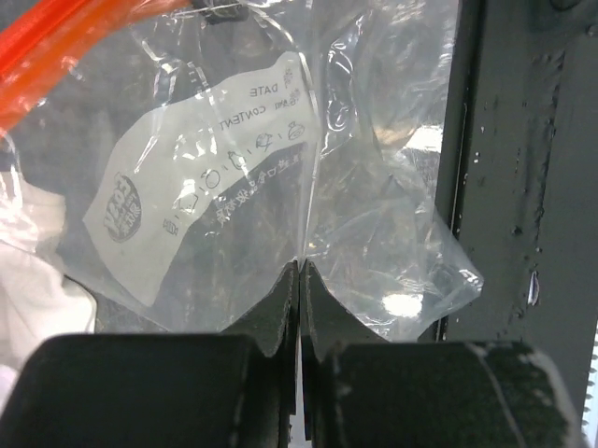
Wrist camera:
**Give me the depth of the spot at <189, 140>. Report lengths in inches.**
Maybe 12.6 inches.

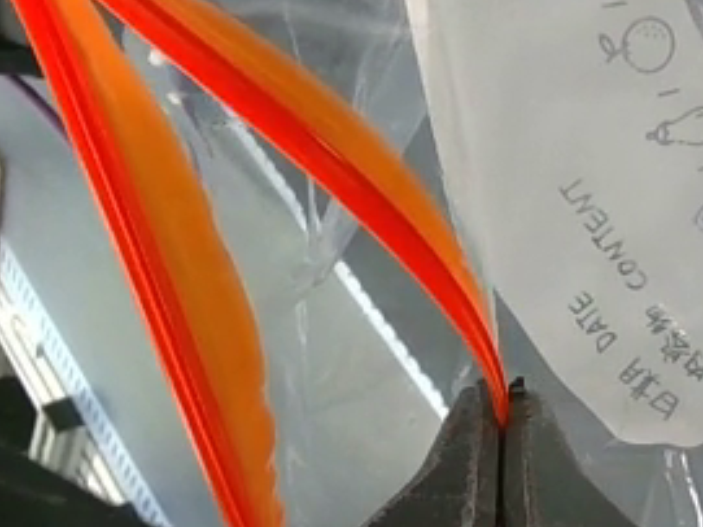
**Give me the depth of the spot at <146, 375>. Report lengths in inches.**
Maybe 30.3 inches.

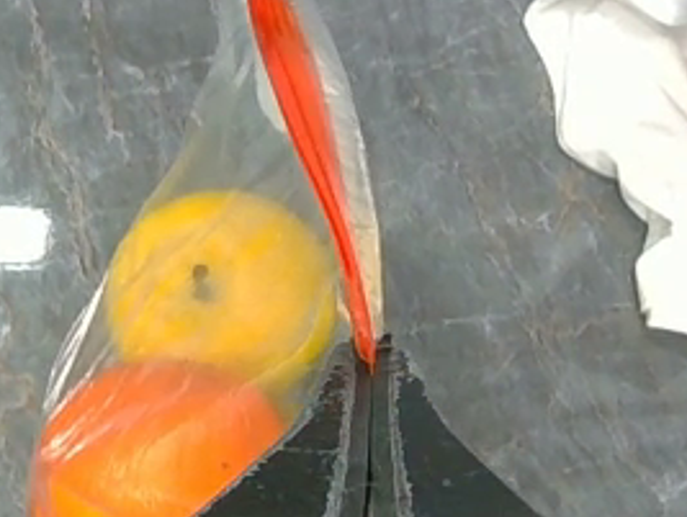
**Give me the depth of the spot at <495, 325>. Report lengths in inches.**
Maybe 18.6 inches.

